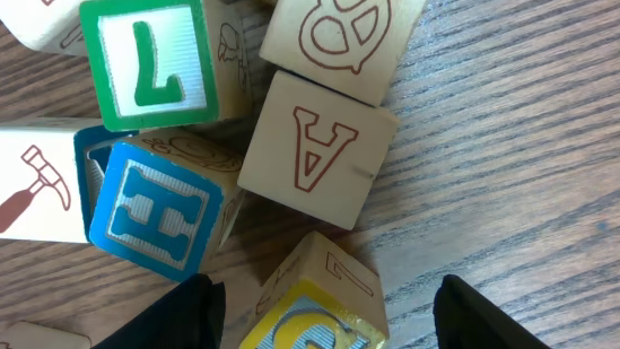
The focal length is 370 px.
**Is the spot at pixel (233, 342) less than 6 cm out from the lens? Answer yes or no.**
No

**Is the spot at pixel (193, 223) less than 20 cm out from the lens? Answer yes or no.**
Yes

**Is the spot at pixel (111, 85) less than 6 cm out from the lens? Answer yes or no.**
No

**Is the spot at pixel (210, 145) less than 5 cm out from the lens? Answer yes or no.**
No

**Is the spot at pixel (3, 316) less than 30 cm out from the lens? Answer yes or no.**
Yes

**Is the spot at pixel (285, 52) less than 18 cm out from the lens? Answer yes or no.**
Yes

